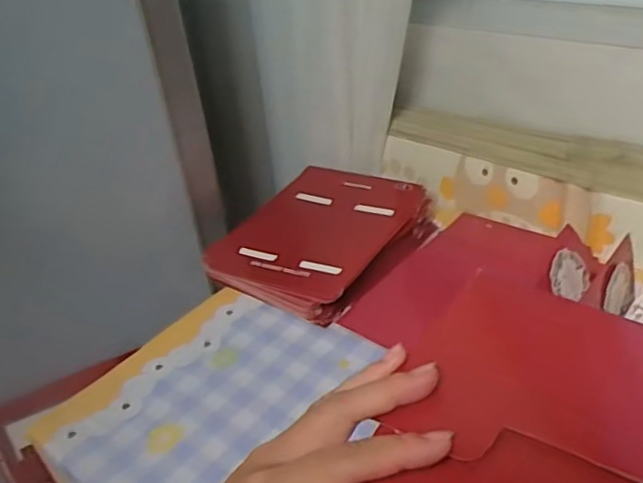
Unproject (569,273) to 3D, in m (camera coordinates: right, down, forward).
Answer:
(0.263, 0.034, 0.687)

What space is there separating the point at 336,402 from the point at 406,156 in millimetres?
669

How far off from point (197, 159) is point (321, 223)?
0.600ft

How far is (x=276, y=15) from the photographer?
929 mm

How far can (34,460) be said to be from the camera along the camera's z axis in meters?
0.851

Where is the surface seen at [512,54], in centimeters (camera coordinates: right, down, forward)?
(24.5, -24.0, 83.1)

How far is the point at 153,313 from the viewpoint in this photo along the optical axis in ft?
4.008

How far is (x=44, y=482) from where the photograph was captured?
0.861 meters

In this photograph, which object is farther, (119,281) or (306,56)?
(119,281)

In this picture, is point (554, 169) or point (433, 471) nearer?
point (433, 471)

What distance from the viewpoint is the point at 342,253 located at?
78.0cm

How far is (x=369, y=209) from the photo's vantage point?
0.853 meters

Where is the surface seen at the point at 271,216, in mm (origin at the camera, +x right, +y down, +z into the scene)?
(-67, -34, 871)

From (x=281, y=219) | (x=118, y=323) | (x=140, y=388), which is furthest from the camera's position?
(x=118, y=323)

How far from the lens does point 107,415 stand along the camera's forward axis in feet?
2.156

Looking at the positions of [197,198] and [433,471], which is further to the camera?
[197,198]

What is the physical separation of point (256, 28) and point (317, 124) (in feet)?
0.548

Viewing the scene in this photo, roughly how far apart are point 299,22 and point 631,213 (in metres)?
0.495

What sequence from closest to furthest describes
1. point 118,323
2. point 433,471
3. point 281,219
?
point 433,471 < point 281,219 < point 118,323

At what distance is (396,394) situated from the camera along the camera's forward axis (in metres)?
0.303

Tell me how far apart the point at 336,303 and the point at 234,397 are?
0.502 feet

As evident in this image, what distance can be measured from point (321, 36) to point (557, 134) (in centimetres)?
34.1

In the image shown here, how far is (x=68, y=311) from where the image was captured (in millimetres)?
1064
